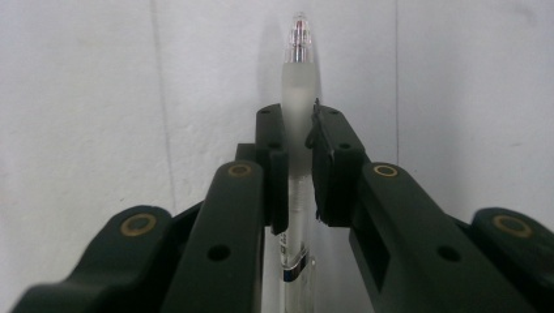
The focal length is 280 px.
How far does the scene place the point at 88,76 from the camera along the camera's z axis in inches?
4.40

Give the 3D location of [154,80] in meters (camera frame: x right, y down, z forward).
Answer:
(-0.048, -0.030, 0.112)

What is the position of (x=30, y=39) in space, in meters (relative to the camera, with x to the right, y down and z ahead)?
(-0.096, -0.046, 0.110)

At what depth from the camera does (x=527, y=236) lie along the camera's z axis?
6.1 centimetres

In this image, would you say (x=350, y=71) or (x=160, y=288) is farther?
(x=350, y=71)

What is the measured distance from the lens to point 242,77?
112 mm

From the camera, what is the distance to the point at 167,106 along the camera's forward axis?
0.372 ft

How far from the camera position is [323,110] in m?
0.100

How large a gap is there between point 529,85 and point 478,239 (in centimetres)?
8.5

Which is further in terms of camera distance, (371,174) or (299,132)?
(299,132)

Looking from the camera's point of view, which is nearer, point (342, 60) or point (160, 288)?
point (160, 288)

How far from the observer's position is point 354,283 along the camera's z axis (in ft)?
0.405

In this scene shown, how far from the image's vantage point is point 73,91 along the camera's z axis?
0.370 ft

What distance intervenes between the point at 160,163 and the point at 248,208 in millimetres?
66

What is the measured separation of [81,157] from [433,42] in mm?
148

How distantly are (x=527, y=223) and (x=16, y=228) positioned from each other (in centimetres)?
17.9

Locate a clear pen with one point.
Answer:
(297, 98)

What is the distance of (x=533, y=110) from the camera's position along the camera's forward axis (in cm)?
11.2
